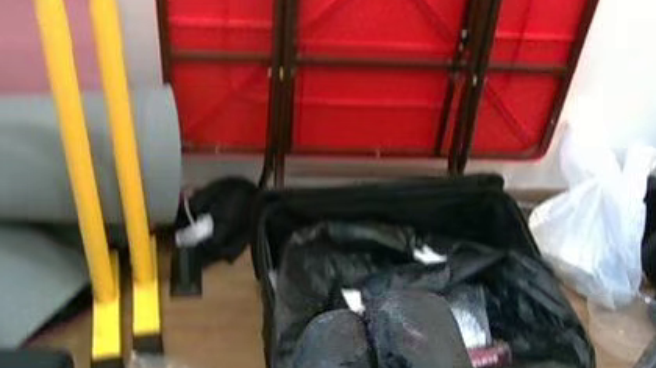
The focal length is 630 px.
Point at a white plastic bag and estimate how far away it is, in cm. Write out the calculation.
Position in the image: (586, 230)
Endpoints: (576, 289), (608, 149)
Span in the image = sqrt((608 - 576)^2 + (289 - 149)^2) = 144 px
True span: about 31.0 cm
Depth = focal length * true span / span in the image = 630 * 31.0 / 144 = 135.6 cm
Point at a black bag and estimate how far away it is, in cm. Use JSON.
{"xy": [322, 242], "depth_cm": 108.3}
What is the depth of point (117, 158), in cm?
105.0
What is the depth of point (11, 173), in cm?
101.3
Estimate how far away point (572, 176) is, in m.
1.41
